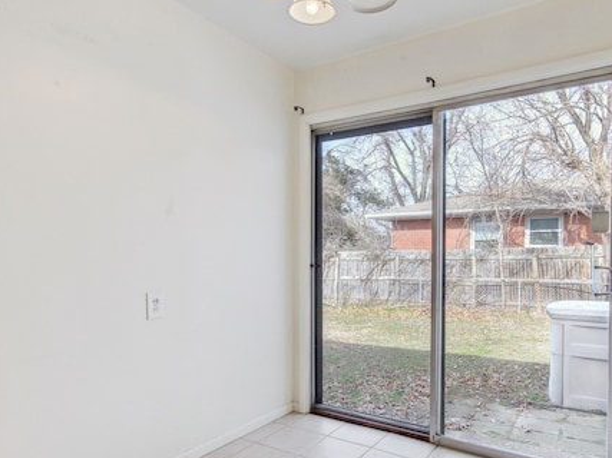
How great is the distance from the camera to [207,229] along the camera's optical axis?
2471 mm

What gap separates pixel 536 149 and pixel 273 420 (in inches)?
92.1

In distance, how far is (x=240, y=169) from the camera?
2697 millimetres

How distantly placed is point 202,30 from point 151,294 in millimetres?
1496

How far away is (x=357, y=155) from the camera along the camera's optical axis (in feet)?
9.81

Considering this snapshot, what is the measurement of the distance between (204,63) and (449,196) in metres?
1.62

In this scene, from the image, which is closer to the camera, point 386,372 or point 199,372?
point 199,372

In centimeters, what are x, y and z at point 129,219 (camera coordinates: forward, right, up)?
(208, -84, 4)

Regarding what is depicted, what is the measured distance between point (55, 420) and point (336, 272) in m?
1.84

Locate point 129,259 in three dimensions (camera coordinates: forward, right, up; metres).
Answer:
(2.07, -0.84, -0.15)

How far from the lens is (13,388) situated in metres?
1.66

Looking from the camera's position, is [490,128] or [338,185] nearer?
[490,128]

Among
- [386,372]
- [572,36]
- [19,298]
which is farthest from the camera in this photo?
[386,372]

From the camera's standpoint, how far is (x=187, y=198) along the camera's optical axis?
7.74ft

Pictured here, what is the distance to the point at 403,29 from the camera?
8.37 feet

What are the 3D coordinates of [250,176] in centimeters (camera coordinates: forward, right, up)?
(277, -36, 33)

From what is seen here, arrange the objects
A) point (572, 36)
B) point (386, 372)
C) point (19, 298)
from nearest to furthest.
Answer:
1. point (19, 298)
2. point (572, 36)
3. point (386, 372)

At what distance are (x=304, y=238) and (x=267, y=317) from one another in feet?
2.04

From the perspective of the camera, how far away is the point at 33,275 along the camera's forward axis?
1.74 metres

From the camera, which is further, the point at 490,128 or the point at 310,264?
the point at 310,264

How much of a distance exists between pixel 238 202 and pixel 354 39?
1.23 m

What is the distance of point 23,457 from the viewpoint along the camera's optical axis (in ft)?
5.49

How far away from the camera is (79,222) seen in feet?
6.22
